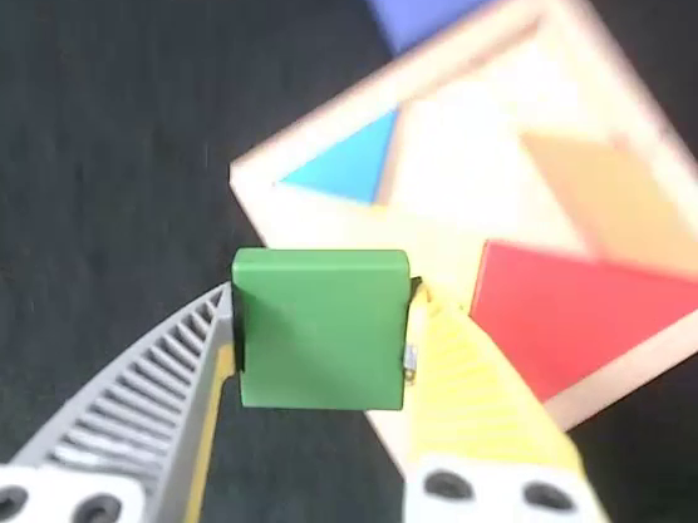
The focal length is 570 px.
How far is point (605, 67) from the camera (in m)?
0.177
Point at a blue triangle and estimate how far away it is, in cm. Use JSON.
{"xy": [348, 168], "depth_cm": 18.6}
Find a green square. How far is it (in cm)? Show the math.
Pixel: (325, 312)
Endpoints: (244, 328), (404, 330)
Size in the image = √((404 − 244)² + (330 − 328)²) = 160 px
Physical size ≈ 3.4 cm
Depth = focal length × physical size / size in the image = 570 × 3.4 / 160 = 12.1 cm
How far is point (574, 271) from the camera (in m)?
0.174
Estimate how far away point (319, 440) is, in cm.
18.3
